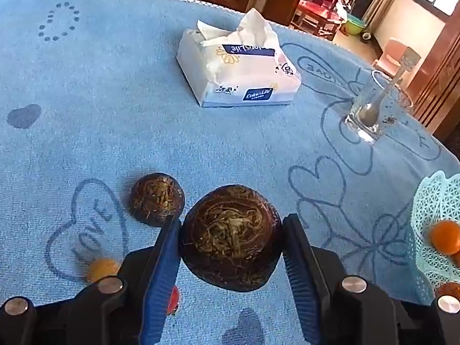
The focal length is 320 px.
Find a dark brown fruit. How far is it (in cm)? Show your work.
Position in the image: (230, 236)
Edge pixels: (185, 217), (279, 256)
Size in the image = sqrt((279 - 185)**2 + (256 - 217)**2) = 102 px
True size ~ 3.8 cm
Distance = focal length * true size / size in the image = 320 * 3.8 / 102 = 11.9 cm
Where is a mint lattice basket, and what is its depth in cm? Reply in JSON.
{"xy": [441, 198], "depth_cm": 31.8}
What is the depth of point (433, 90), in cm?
105.7
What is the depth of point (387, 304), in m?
0.06
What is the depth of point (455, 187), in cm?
31.8
